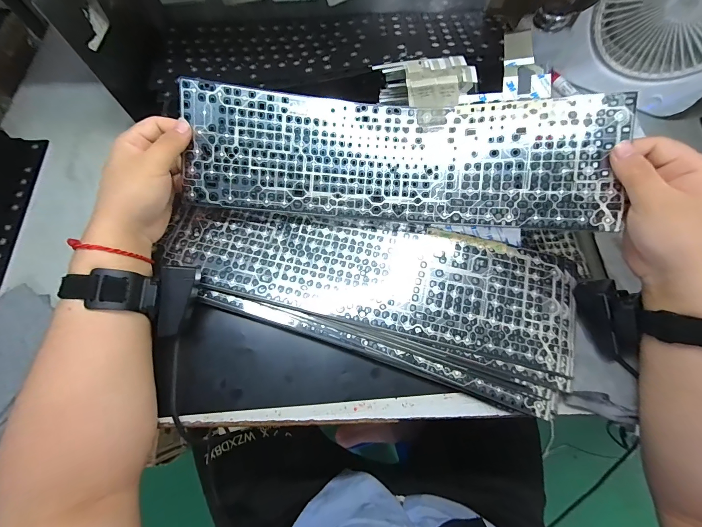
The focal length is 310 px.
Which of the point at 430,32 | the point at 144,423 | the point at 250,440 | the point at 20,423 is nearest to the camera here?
the point at 20,423

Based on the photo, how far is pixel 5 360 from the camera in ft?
1.056

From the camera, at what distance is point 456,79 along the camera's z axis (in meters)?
0.344

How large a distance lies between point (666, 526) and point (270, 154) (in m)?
0.532

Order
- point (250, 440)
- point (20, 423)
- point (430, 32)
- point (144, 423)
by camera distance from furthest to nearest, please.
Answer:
point (250, 440)
point (430, 32)
point (144, 423)
point (20, 423)

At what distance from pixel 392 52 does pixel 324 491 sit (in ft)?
2.025

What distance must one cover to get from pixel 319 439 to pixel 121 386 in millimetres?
421

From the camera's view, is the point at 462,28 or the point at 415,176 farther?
the point at 462,28

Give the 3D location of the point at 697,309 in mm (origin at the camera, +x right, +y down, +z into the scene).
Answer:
(283, 37, 249)

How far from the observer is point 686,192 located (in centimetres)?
24.2

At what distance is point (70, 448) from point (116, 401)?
3.9 cm

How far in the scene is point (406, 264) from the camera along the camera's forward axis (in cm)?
33.4

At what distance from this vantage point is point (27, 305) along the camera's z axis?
13.36 inches

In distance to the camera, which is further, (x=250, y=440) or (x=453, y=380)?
(x=250, y=440)

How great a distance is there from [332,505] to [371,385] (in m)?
0.262

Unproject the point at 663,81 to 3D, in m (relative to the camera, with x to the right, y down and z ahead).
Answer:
(0.430, -0.251, 0.420)

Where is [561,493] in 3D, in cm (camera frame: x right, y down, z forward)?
(50.6, 55.3, 73.4)

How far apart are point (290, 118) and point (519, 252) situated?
0.285 meters

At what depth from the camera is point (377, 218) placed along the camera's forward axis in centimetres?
33.0

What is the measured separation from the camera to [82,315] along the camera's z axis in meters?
0.260

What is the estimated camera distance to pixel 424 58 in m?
0.361

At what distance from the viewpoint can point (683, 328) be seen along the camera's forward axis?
0.837 feet

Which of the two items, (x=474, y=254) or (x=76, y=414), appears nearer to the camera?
(x=76, y=414)
